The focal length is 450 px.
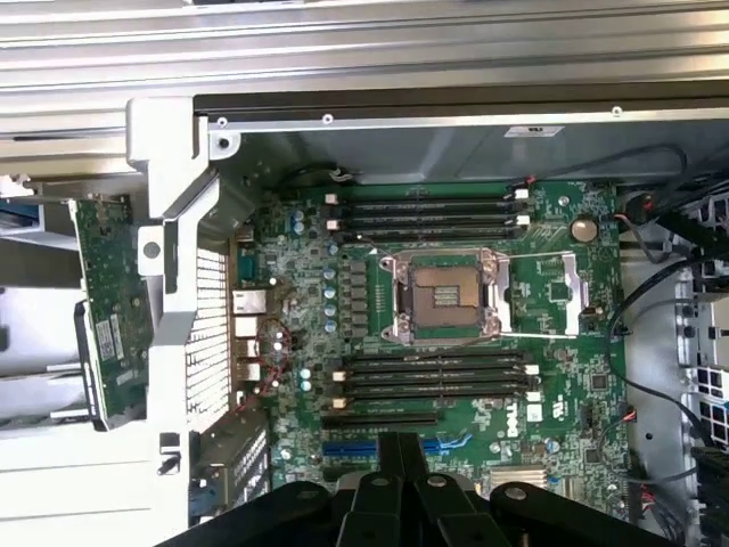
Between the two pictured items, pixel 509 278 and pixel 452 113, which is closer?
pixel 452 113

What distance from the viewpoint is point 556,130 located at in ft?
0.82

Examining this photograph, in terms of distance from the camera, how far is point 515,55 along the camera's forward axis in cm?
37.8

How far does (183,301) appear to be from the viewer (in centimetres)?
22.3

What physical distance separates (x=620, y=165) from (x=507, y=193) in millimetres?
80

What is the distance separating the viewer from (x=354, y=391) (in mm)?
355

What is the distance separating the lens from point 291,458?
35.5 centimetres

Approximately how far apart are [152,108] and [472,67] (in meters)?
0.27

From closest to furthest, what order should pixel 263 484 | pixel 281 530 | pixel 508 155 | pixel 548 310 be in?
1. pixel 281 530
2. pixel 508 155
3. pixel 263 484
4. pixel 548 310

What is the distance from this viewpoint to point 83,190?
1.239 feet

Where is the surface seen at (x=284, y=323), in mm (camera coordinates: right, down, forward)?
(-64, 35, 359)

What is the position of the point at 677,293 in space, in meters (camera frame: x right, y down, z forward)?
(0.262, 0.012, 0.371)

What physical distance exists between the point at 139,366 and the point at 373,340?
0.587 ft

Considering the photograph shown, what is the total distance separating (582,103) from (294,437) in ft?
0.98

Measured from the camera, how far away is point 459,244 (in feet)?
1.19

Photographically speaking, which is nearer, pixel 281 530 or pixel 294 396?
pixel 281 530

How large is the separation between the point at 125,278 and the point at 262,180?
0.12 meters

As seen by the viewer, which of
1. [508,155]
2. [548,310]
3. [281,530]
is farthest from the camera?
[548,310]

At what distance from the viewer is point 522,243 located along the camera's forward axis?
361mm

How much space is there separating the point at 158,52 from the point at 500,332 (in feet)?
1.23

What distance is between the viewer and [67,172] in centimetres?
38.2

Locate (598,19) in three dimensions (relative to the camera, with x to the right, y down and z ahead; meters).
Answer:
(0.200, -0.220, 0.377)
